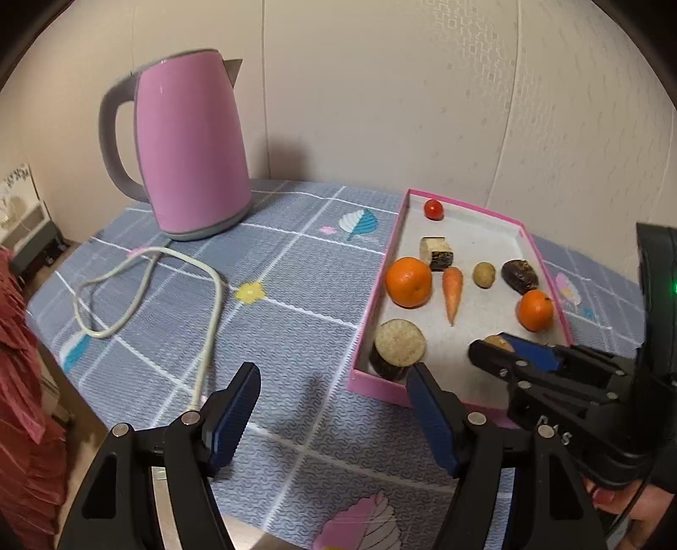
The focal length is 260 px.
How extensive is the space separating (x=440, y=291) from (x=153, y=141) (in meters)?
0.345

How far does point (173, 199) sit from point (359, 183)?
11.45 inches

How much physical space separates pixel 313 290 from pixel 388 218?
0.167 meters

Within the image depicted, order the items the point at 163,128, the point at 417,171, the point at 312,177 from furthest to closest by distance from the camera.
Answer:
the point at 312,177
the point at 417,171
the point at 163,128

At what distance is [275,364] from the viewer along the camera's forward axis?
0.181 m

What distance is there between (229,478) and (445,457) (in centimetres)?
12.8

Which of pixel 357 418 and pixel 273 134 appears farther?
pixel 273 134

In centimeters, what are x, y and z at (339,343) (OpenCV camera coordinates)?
(0.4, 3.7, 19.5)

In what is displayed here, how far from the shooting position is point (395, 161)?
1.192 feet

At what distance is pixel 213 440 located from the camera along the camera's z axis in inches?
2.53

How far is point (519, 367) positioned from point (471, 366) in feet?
0.224

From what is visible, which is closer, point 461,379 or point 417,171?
point 461,379

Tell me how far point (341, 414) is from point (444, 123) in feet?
1.277

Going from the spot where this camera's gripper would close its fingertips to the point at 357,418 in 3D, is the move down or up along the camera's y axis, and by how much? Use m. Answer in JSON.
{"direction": "down", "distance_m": 0.045}

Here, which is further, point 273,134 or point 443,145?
point 273,134

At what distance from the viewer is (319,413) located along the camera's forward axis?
15.6cm

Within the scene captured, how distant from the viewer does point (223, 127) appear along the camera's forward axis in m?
0.232

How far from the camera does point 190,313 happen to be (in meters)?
0.209

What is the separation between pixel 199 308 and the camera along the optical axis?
21.5cm

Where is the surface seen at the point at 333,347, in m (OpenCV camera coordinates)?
(0.000, 0.040, 0.192)

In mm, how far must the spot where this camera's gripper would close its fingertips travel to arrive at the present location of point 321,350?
61

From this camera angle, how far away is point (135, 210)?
377mm

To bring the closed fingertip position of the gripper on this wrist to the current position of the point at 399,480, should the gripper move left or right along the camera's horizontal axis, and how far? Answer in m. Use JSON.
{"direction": "right", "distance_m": 0.040}

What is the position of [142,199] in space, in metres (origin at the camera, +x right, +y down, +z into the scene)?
(-0.257, -0.128, 0.263)

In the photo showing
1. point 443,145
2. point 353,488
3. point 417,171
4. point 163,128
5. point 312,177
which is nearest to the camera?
point 353,488

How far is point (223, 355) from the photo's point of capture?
184mm

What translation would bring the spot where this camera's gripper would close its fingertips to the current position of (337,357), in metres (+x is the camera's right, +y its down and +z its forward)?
(0.003, 0.011, 0.056)
